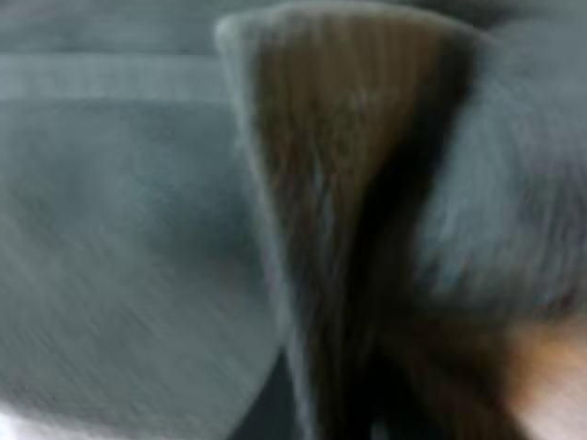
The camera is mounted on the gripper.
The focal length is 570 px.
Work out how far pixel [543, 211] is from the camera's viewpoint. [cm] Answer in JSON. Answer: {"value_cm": 16}
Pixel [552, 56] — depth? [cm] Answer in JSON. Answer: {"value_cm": 17}
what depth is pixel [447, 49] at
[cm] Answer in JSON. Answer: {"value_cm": 17}
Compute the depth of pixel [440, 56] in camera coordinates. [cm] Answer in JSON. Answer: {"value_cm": 17}
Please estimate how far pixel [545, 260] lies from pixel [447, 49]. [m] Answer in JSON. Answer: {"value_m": 0.07}
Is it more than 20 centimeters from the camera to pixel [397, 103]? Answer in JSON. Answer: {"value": false}
